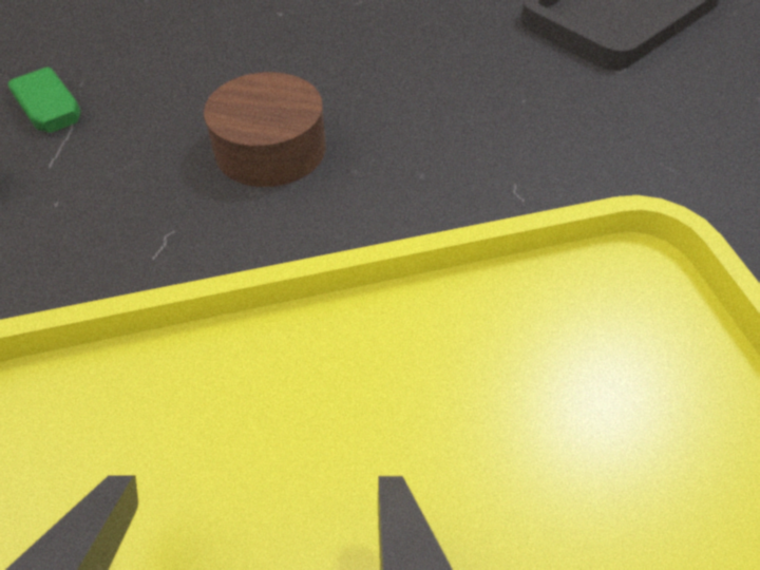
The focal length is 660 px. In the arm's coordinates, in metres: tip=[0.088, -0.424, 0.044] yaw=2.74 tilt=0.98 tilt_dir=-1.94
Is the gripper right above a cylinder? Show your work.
Cylinder: pixel (266, 129)
Where the gripper would land if it went straight down: (267, 512)
Error right in the picture ≈ -0.012 m
Error up in the picture ≈ 0.141 m
Picture right, in the arm's axes = (cos(yaw), sin(yaw)) = (cos(2.74), sin(2.74)) = (-0.920, 0.391)
Picture up, in the arm's axes = (-sin(yaw), cos(yaw)) = (-0.391, -0.920)
Move = error right * picture right + error up * picture up = -0.012 * (-0.920, 0.391) + 0.141 * (-0.391, -0.920) = (-0.044, -0.134) m
Goal = tip + move = (0.088, -0.424) + (-0.044, -0.134) = (0.044, -0.558) m
Length of the move = sqrt((-0.044)^2 + (-0.134)^2) = 0.141 m
Lined up (within 0.02 m)? 0.141 >= 0.02, so no
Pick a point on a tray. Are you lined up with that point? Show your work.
Tray: pixel (611, 25)
Where the gripper would land if it went straight down: (267, 512)
Error right in the picture ≈ 0.149 m
Error up in the picture ≈ 0.243 m
Picture right, in the arm's axes = (cos(yaw), sin(yaw)) = (cos(2.74), sin(2.74)) = (-0.920, 0.391)
Picture up, in the arm's axes = (-sin(yaw), cos(yaw)) = (-0.391, -0.920)
Move = error right * picture right + error up * picture up = 0.149 * (-0.920, 0.391) + 0.243 * (-0.391, -0.920) = (-0.232, -0.165) m
Goal = tip + move = (0.088, -0.424) + (-0.232, -0.165) = (-0.144, -0.589) m
Length of the move = sqrt((-0.232)^2 + (-0.165)^2) = 0.285 m
Lined up (within 0.02 m)? 0.285 >= 0.02, so no
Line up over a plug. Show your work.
Plug: pixel (43, 98)
Where the gripper would land if it went straight down: (267, 512)
Error right in the picture ≈ -0.114 m
Error up in the picture ≈ 0.178 m
Picture right, in the arm's axes = (cos(yaw), sin(yaw)) = (cos(2.74), sin(2.74)) = (-0.920, 0.391)
Picture up, in the arm's axes = (-sin(yaw), cos(yaw)) = (-0.391, -0.920)
Move = error right * picture right + error up * picture up = -0.114 * (-0.920, 0.391) + 0.178 * (-0.391, -0.920) = (0.035, -0.208) m
Goal = tip + move = (0.088, -0.424) + (0.035, -0.208) = (0.123, -0.632) m
Length of the move = sqrt(0.035^2 + (-0.208)^2) = 0.211 m
Lined up to begin with (within 0.02 m)? 0.211 >= 0.02, so no
